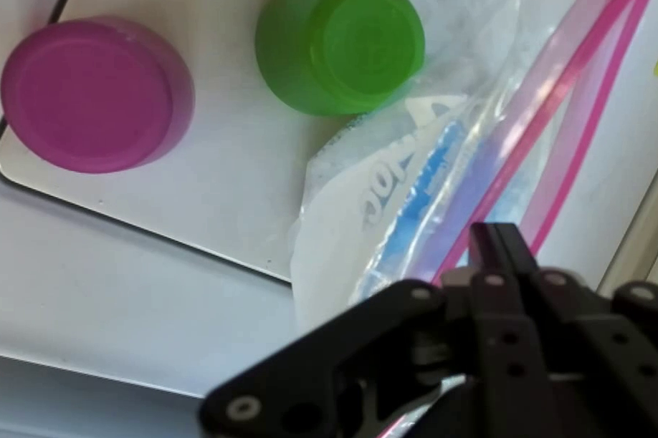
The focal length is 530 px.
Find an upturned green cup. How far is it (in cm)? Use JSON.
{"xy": [363, 46], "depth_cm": 22.9}
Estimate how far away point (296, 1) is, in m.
0.248
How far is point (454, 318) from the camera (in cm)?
12.1
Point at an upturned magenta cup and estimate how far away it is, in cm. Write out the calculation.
Position in the image: (99, 96)
Endpoints: (84, 18), (110, 173)
Span in pixels = sqrt((110 - 84)^2 + (173 - 18)^2) = 157 px
Actual span: about 5.7 cm
Distance from the camera = focal length * actual span / span in pixels = 530 * 5.7 / 157 = 19.2 cm
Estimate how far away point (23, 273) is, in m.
0.273
